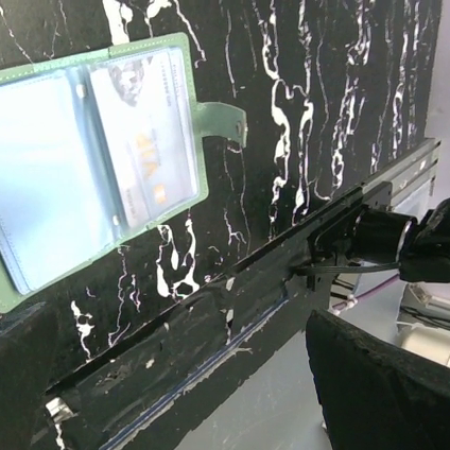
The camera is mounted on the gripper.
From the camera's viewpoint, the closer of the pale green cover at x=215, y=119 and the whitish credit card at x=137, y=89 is the whitish credit card.
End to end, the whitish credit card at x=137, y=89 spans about 8.8 cm.
